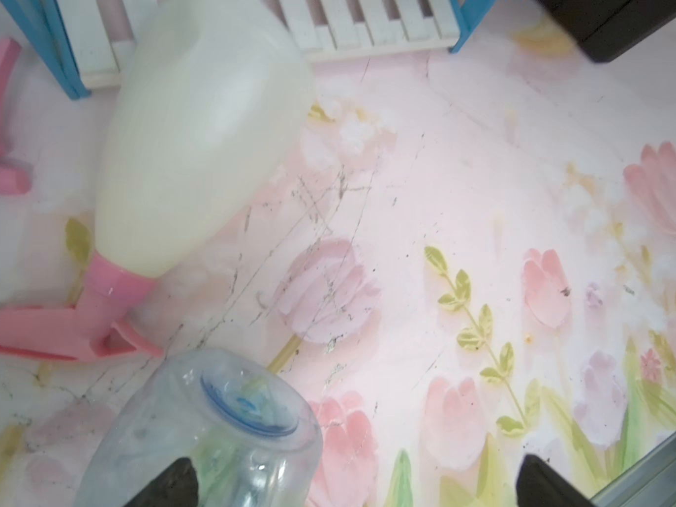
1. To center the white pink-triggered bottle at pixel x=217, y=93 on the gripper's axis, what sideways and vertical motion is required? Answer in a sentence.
Depth aside, aligning with the white pink-triggered bottle at pixel x=217, y=93 needs a move of 62 millimetres left and 94 millimetres up.
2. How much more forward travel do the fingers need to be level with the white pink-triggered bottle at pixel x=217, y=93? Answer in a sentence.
Moving straight along its axis, the tool tip reaches the level of the white pink-triggered bottle at pixel x=217, y=93 after 106 millimetres.
